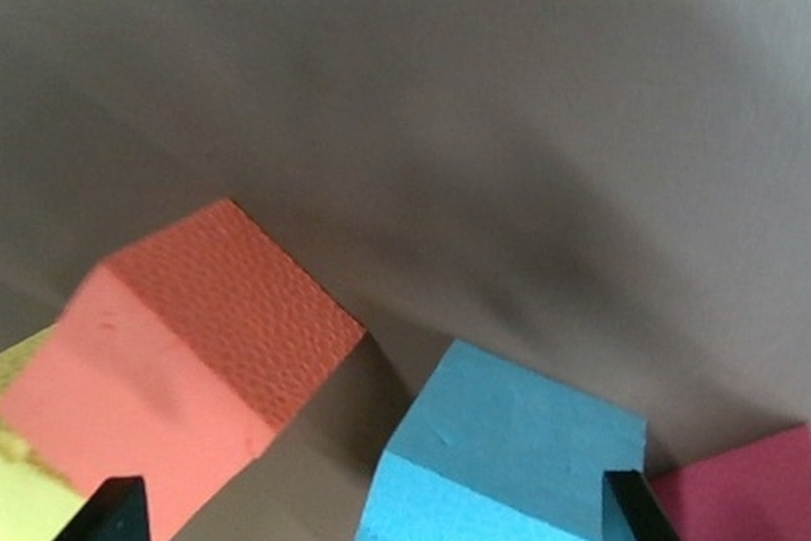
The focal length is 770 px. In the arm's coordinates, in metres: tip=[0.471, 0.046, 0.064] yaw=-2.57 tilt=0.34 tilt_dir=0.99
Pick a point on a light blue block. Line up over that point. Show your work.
Light blue block: at (484, 536)
Where the gripper would land: (385, 470)
Gap right in the image ~ 0.023 m
Gap up in the image ~ -0.011 m
Image right, in the arm's axes = (cos(yaw), sin(yaw)) = (cos(-2.57), sin(-2.57)) = (-0.841, -0.541)
Image up, in the arm's axes = (-sin(yaw), cos(yaw)) = (0.541, -0.841)
Move = gap right * image right + gap up * image up = 0.023 * (-0.841, -0.541) + (-0.011) * (0.541, -0.841) = (-0.025, -0.003) m
Target = tip + move = (0.471, 0.046) + (-0.025, -0.003) = (0.446, 0.043) m
Distance to move = sqrt((-0.025)**2 + (-0.003)**2) = 0.025 m
Already lined up (within 0.02 m)? 0.025 >= 0.02, so no
